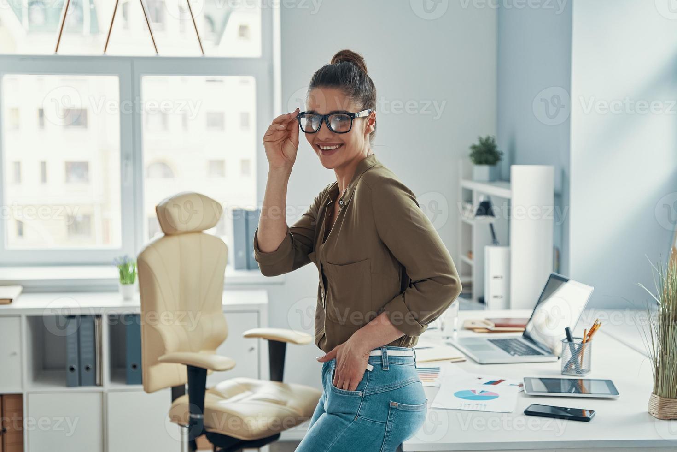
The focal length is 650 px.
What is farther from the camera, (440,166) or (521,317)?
(440,166)

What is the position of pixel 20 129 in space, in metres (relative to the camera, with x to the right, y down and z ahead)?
(-1.67, -0.50, 3.40)

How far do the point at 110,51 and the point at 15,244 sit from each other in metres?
1.13

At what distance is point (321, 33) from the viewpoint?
3.11m

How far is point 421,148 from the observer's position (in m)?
3.28

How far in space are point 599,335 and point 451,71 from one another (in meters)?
1.59

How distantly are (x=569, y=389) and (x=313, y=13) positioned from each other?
216cm

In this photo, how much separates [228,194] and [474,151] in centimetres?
132

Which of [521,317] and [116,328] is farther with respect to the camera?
[116,328]

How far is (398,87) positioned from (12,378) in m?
2.22

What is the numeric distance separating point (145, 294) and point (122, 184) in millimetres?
1269

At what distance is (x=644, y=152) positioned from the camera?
2459 millimetres

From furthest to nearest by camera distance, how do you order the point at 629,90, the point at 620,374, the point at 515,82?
the point at 515,82
the point at 629,90
the point at 620,374

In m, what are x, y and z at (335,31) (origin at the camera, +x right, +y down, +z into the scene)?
(-0.01, -0.94, 3.12)

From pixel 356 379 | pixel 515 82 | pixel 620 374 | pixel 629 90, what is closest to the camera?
pixel 356 379

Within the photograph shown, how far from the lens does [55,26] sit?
337 cm

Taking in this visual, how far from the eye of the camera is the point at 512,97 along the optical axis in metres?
3.10

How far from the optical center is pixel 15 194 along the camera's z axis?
3.42 metres

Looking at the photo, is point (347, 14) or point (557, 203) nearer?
point (557, 203)

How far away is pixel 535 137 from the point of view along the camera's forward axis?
111 inches

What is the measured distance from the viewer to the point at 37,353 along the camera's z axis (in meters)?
2.97

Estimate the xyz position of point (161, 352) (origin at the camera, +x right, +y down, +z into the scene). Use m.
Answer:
(-0.63, 0.45, 2.32)

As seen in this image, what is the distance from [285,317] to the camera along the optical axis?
3.21 meters
